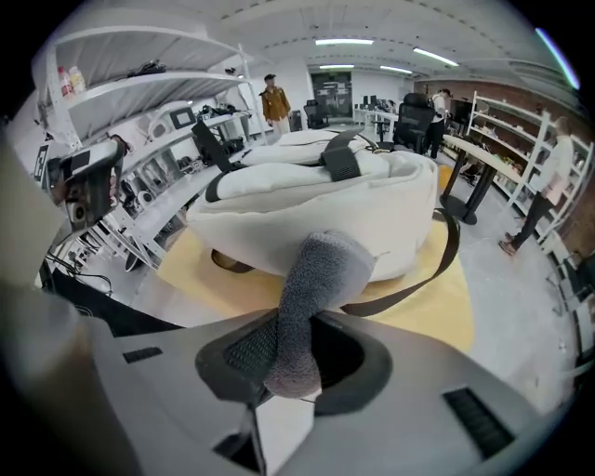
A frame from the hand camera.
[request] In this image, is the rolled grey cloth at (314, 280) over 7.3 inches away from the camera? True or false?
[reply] false
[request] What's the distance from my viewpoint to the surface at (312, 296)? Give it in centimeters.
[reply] 9.7 centimeters
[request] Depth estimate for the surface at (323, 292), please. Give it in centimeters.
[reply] 9.9 centimeters
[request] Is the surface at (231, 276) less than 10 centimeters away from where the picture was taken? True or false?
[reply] false
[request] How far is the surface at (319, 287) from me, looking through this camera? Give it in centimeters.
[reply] 9.8 centimeters
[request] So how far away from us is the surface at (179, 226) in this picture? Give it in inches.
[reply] 45.8 inches
